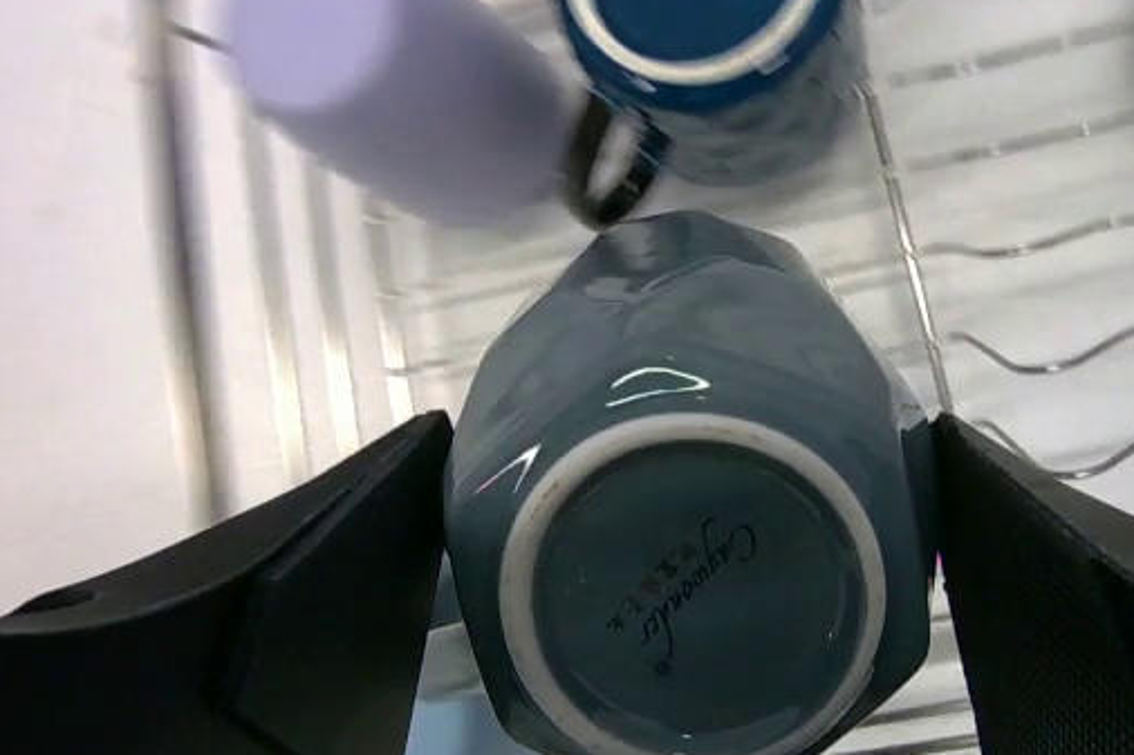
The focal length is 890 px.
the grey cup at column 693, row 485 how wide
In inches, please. 2.6 in.
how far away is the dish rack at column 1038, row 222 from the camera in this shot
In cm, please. 32.1 cm.
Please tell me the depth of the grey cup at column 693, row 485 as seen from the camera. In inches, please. 4.1 in.
